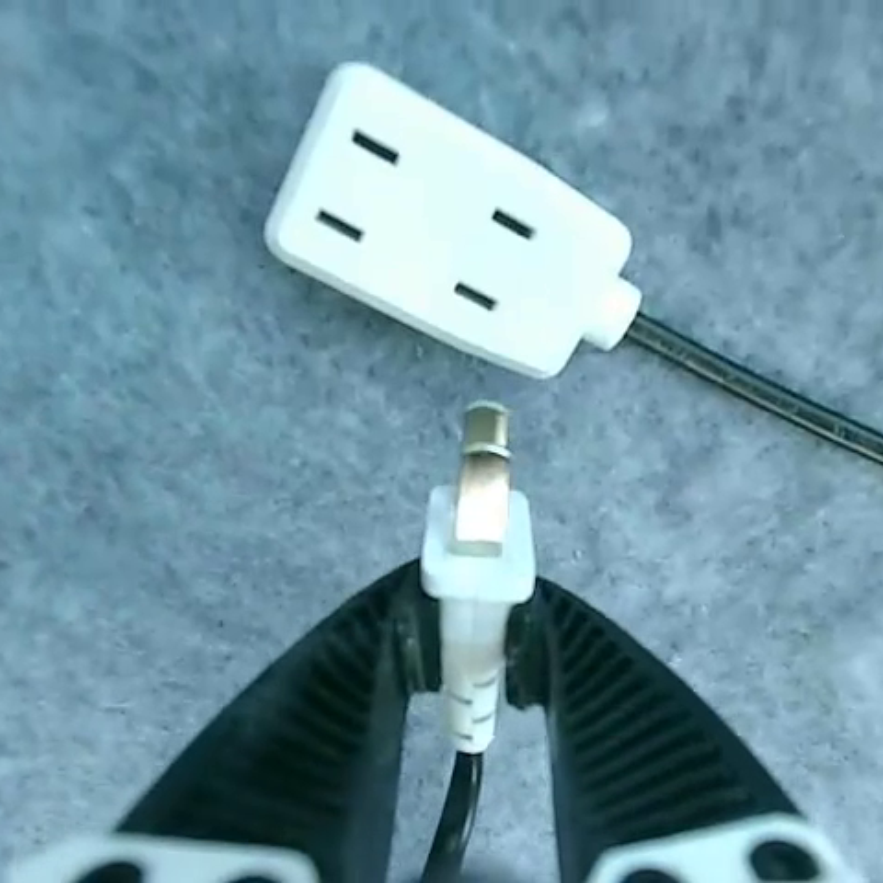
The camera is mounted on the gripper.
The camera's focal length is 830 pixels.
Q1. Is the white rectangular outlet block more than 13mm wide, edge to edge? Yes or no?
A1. yes

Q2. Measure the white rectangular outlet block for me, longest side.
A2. 56mm

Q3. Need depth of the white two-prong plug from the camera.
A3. 114mm

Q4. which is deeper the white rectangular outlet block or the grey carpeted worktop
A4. the grey carpeted worktop

